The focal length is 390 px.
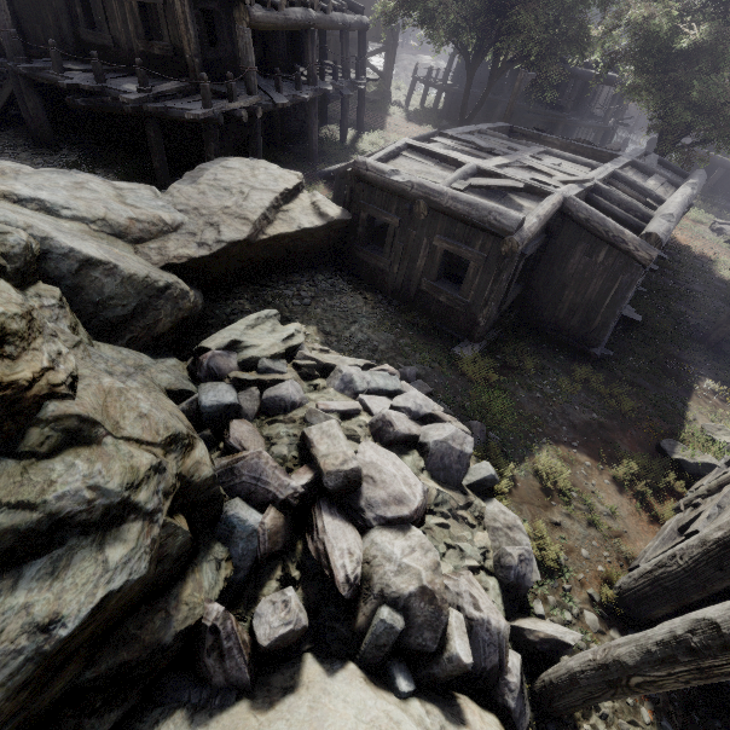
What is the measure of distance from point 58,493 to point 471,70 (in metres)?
27.0

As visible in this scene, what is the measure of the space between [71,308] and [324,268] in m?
6.57

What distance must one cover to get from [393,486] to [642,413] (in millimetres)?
7342

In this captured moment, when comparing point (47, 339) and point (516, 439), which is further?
point (516, 439)

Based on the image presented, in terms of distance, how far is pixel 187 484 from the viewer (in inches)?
153

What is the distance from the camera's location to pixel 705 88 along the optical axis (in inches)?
519

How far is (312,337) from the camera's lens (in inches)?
347

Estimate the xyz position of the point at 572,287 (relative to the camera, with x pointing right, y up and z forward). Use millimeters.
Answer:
(5223, 1966, 9900)

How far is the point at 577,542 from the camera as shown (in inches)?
249

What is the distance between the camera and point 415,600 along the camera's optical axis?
4.10 meters

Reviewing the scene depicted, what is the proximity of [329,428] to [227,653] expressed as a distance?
2705 mm

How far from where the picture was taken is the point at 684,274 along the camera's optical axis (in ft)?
53.7

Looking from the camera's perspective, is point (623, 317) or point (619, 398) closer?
point (619, 398)

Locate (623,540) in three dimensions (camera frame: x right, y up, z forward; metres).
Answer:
(4.31, -2.94, 6.55)

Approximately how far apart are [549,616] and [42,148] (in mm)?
19189

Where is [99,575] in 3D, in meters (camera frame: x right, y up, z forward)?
(-1.92, -1.52, 2.74)

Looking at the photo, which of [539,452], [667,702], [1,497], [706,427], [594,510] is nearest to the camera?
[1,497]

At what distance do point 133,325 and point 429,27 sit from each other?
75.3 feet

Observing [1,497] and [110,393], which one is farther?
[110,393]

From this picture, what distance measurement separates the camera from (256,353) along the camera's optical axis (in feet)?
22.2

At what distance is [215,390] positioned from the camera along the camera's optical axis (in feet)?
19.7

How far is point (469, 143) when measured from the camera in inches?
479

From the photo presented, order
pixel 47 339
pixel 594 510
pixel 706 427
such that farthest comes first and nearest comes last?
pixel 706 427 > pixel 594 510 > pixel 47 339
